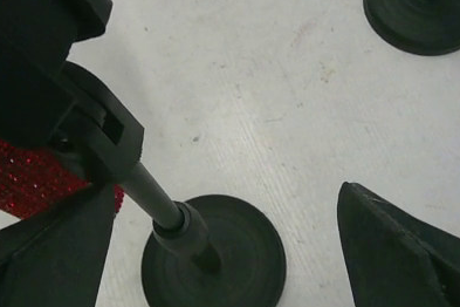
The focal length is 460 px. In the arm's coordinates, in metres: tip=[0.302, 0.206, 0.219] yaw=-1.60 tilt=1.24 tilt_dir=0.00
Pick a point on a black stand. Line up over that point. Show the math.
Black stand: pixel (214, 257)
Where the gripper would land: (250, 260)
Error right in the picture ≈ -0.024 m
Error up in the picture ≈ 0.001 m
Picture right, in the arm's axes = (cos(yaw), sin(yaw)) = (cos(-1.60), sin(-1.60)) = (-0.029, -1.000)
Picture up, in the arm's axes = (-sin(yaw), cos(yaw)) = (1.000, -0.029)
Move = error right × picture right + error up × picture up = -0.024 × (-0.029, -1.000) + 0.001 × (1.000, -0.029) = (0.002, 0.024) m
Goal = tip + move = (0.302, 0.206) + (0.002, 0.024) = (0.304, 0.230) m
Distance to move = √(0.002² + 0.024²) = 0.024 m
Lined up before the move (within 0.02 m)? 0.024 ≥ 0.02, so no
